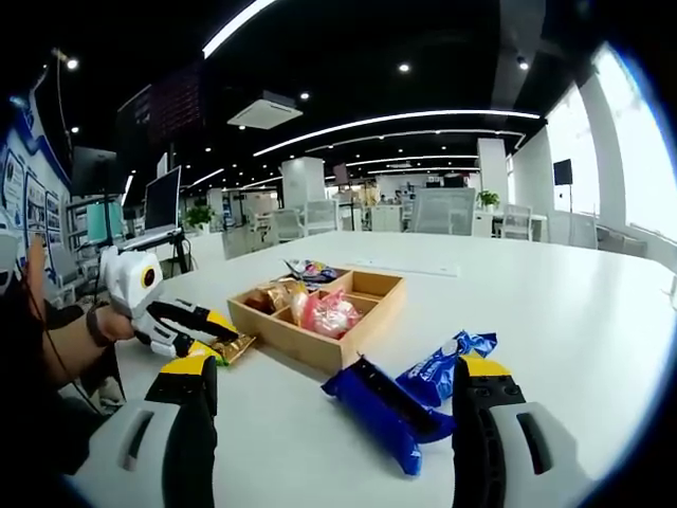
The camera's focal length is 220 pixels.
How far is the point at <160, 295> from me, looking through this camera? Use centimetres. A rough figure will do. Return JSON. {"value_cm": 23}
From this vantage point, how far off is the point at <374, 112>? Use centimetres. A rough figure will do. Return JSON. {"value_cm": 356}
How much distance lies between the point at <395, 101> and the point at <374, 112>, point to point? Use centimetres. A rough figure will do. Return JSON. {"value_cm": 54}
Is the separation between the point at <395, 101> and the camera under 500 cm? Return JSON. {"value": true}
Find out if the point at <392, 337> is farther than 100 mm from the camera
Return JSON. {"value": true}
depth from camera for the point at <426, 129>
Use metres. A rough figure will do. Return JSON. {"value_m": 4.08}
